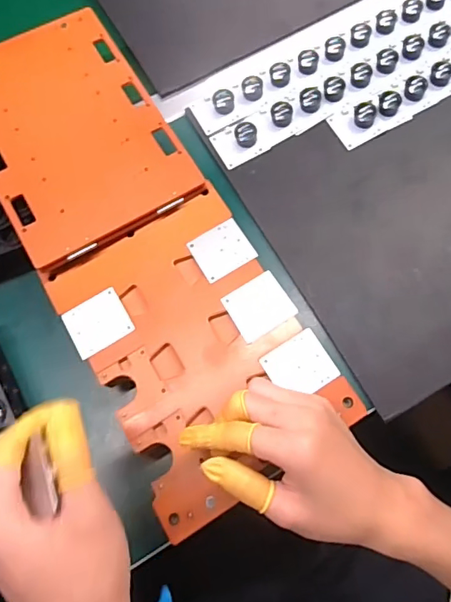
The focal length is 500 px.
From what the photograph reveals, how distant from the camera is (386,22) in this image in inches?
20.13

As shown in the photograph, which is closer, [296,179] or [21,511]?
[21,511]

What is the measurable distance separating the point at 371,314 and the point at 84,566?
11.21 inches

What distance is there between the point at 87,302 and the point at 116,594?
0.222 metres

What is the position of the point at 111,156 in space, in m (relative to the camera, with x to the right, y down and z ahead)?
(-0.102, -0.131, 0.446)

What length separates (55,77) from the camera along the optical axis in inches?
18.49

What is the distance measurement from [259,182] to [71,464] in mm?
307

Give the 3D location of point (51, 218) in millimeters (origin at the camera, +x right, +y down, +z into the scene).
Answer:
(-147, -71, 429)

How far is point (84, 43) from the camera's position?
480 millimetres

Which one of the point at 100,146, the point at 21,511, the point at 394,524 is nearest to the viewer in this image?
the point at 21,511

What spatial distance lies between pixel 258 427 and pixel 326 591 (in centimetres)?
31.7

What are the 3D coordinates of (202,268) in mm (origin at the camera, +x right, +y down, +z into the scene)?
(-19, -29, 428)

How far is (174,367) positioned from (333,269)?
16.4 cm

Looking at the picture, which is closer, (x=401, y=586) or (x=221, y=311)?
(x=221, y=311)

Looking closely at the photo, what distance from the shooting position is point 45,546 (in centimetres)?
26.7

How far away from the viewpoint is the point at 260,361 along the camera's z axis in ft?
1.299

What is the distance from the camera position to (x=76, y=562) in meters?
0.269

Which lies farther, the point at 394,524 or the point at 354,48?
the point at 354,48

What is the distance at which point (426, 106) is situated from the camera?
483 millimetres

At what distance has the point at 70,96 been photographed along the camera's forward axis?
0.463 m

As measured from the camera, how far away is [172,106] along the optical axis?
0.522 meters

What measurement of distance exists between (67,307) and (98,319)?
30mm

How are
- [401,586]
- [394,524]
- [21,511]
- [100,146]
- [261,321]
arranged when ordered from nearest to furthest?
[21,511], [394,524], [261,321], [100,146], [401,586]
